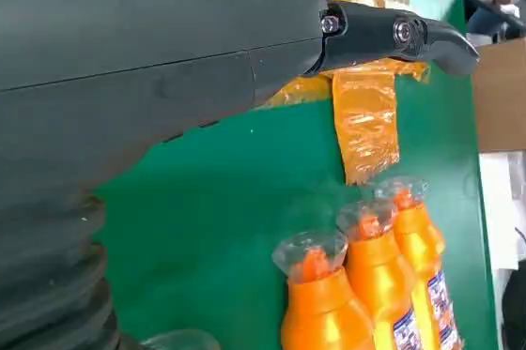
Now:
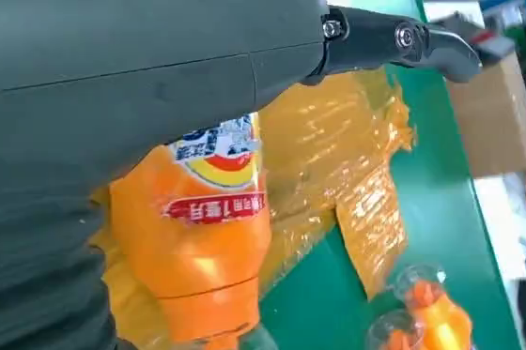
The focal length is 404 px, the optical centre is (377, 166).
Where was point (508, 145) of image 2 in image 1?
[520, 122]
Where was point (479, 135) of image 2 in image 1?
[493, 108]
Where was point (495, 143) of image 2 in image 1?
[507, 118]
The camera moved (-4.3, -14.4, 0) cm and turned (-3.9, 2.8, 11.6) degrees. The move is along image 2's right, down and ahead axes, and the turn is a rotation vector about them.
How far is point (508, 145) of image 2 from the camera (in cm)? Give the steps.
In image 1: (520, 122)
Lens distortion: small
With the camera's turn undone = (520, 122) rotated by (3.9, -2.8, -11.6) degrees = (485, 69)
Shift in y = 69 - 145 = -76 px
Pixels from centre = 69 - 166 = -97 px
Depth = (focal length × move down - pixels from centre × move ahead) / shift = (404 × (-14.4) - (-97) × 0) / (-76) = (-5817.6 - 0) / (-76) = -5817.6 / (-76) = 76.5 cm
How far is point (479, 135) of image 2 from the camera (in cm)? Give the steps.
In image 1: (493, 108)
Lens distortion: small
With the camera's turn undone = (493, 108) rotated by (3.9, -2.8, -11.6) degrees = (457, 60)
Shift in y = 60 - 135 = -75 px
Pixels from centre = 60 - 166 = -106 px
Depth = (focal length × move down - pixels from centre × move ahead) / shift = (404 × (-14.4) - (-106) × 0) / (-75) = (-5817.6 - 0) / (-75) = -5817.6 / (-75) = 77.6 cm
